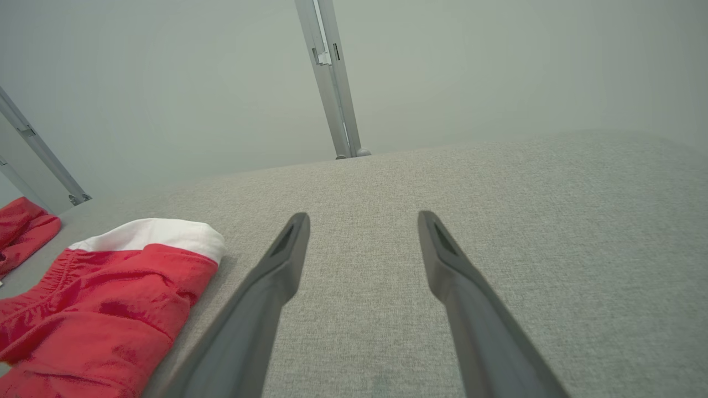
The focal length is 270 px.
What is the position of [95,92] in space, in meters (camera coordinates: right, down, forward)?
(-0.689, -0.282, 0.696)

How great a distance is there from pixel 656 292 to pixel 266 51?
687 mm

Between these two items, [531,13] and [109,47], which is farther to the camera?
[109,47]

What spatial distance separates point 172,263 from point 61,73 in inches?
34.55

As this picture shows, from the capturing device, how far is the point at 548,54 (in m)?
0.522

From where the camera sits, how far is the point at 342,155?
71.9cm

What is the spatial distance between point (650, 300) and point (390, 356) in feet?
0.557

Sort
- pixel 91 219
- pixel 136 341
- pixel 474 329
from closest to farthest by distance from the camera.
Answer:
pixel 474 329 < pixel 136 341 < pixel 91 219

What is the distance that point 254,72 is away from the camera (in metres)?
0.616

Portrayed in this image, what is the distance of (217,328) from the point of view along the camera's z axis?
0.064 metres

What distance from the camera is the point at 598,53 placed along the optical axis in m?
0.507

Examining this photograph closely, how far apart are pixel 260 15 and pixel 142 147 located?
533mm

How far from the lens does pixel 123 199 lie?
46.0 centimetres

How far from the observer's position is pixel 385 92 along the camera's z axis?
614 millimetres

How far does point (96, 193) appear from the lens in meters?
0.912

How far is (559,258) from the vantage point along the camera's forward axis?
20.0 centimetres

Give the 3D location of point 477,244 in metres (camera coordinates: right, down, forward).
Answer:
(0.102, 0.038, 0.223)

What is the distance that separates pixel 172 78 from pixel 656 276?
873 mm

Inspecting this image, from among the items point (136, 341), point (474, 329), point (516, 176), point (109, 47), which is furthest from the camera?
point (109, 47)

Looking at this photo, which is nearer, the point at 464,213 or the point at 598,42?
the point at 464,213

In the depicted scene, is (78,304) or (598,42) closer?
(78,304)

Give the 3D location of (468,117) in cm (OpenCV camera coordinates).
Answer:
(26.1, -18.4, 61.6)

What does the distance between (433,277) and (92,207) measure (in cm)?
62.3
